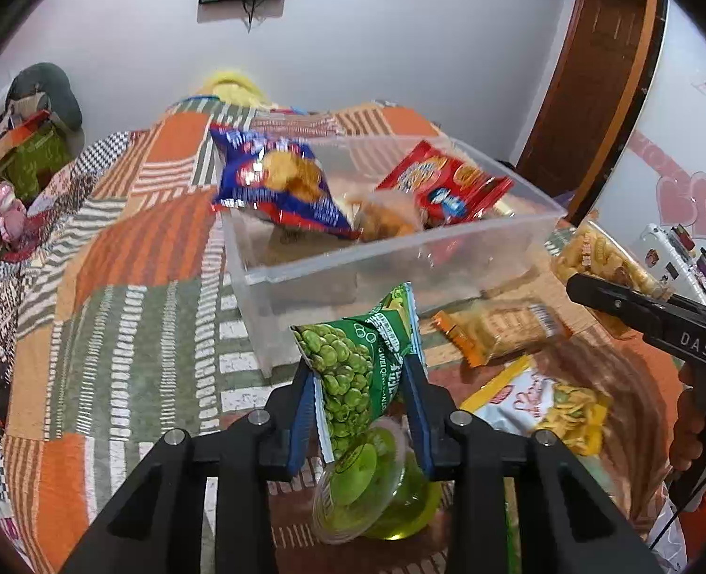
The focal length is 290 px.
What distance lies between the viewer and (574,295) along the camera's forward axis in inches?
5.39

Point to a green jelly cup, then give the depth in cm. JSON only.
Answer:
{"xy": [375, 484], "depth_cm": 8.3}

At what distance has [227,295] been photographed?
0.196 metres

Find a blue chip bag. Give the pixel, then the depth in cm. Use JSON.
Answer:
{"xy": [277, 183], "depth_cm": 14.1}

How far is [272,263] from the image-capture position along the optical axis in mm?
167

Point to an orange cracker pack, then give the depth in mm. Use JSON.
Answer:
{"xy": [497, 328], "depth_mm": 158}

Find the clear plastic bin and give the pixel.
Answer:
(394, 263)

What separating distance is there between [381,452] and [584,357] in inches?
7.73

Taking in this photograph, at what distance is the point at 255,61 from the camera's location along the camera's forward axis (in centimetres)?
104.5

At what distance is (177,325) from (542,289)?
1.011 feet

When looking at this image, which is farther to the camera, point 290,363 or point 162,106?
point 162,106

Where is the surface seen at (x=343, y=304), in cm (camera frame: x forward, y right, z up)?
(14.5, -0.5, -0.9)

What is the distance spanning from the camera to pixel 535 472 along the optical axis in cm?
5.2

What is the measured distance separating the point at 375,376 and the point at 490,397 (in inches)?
3.01

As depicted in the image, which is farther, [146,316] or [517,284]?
[517,284]

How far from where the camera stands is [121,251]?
0.209m

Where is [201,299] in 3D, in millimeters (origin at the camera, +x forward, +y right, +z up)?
(194, -112, -9)

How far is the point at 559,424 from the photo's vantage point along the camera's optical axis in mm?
109

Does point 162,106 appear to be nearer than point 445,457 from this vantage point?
No

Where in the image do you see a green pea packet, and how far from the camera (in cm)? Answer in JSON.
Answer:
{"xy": [347, 356], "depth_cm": 10.4}

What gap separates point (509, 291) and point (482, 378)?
0.332ft

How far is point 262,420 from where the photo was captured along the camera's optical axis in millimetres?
75

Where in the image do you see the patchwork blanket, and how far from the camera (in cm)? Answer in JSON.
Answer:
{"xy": [125, 248], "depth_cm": 21.3}
